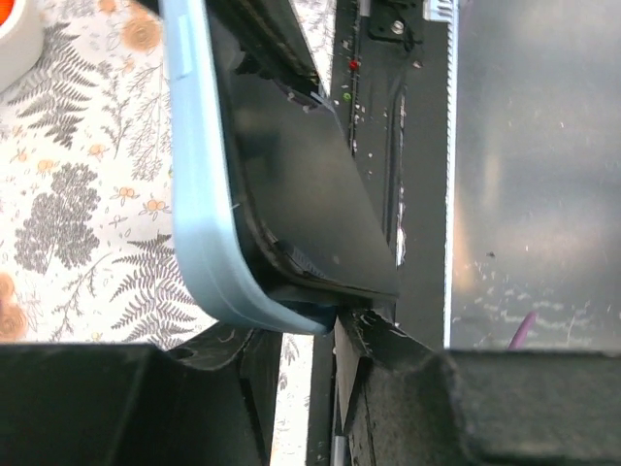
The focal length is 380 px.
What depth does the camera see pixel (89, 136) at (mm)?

436 mm

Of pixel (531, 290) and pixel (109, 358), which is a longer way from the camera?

Pixel (531, 290)

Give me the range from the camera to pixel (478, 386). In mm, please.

32 mm

